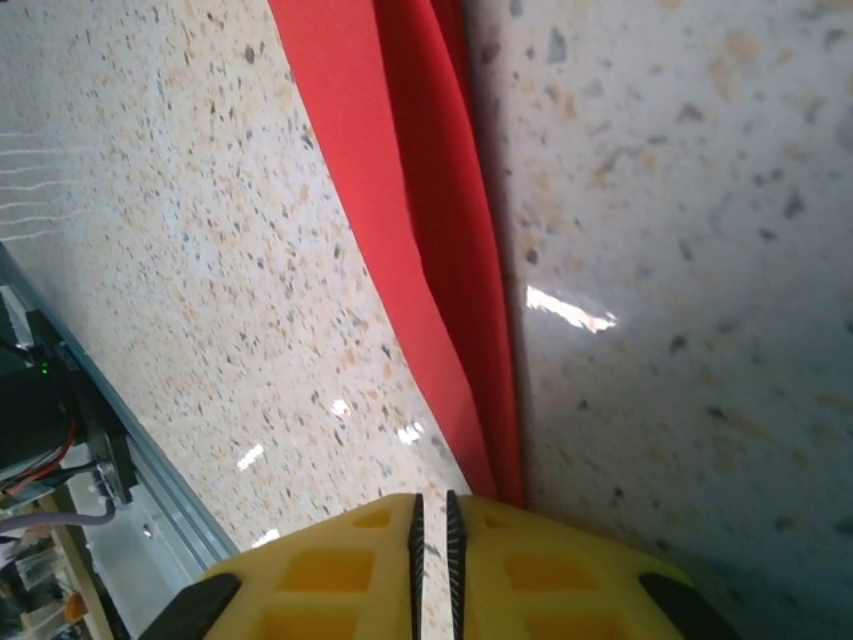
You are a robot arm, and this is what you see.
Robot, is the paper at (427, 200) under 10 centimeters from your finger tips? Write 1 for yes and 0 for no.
1

